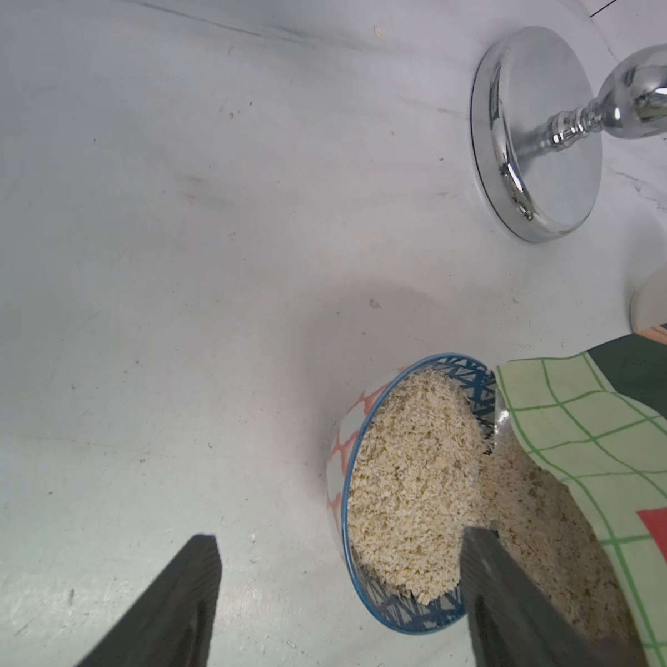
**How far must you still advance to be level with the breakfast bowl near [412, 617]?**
3.5 centimeters along the approach axis.

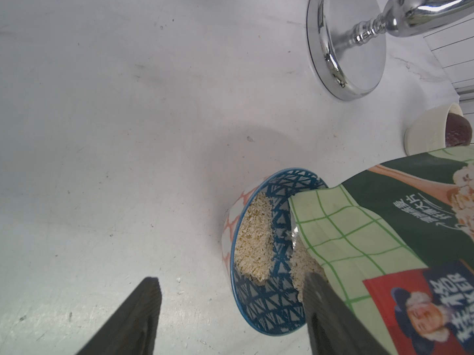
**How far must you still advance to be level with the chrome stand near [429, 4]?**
19.3 centimeters along the approach axis.

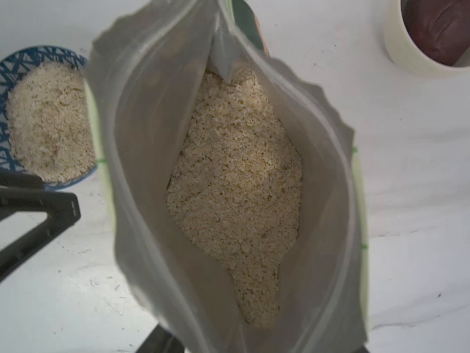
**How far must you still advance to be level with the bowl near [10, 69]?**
17.0 centimeters along the approach axis.

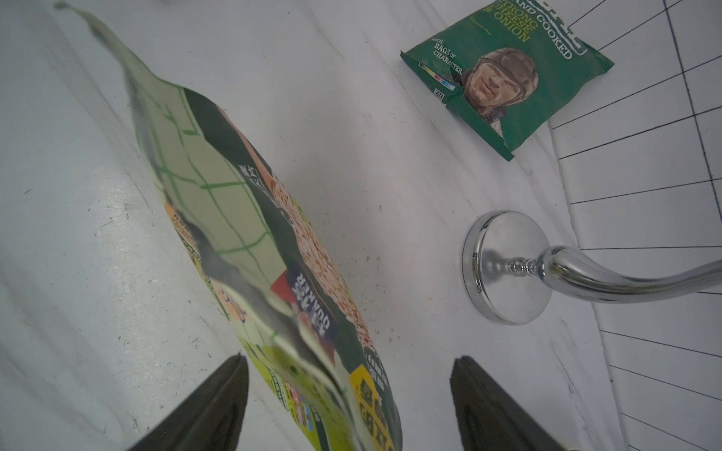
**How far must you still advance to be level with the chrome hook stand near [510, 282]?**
21.6 centimeters along the approach axis.

